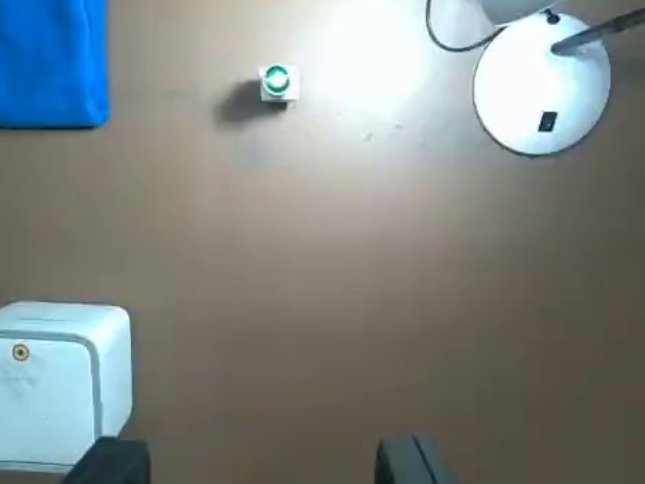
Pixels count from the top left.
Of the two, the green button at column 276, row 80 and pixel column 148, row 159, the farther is pixel column 148, row 159.
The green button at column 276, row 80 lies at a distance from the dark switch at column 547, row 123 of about 28.9 cm.
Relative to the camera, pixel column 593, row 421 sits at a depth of 64.6 cm.
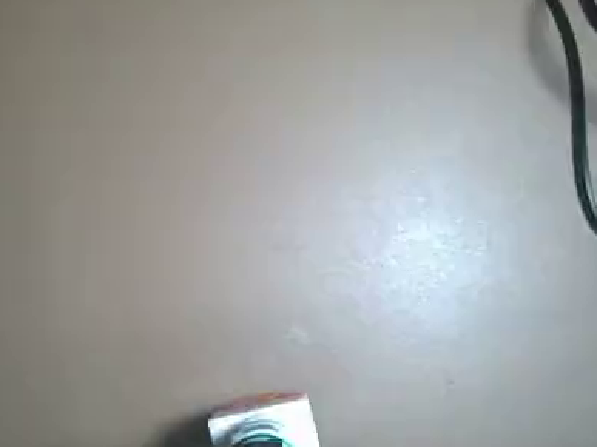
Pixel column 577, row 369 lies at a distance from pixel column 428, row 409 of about 6.6 cm.
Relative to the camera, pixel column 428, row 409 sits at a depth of 25.1 cm.
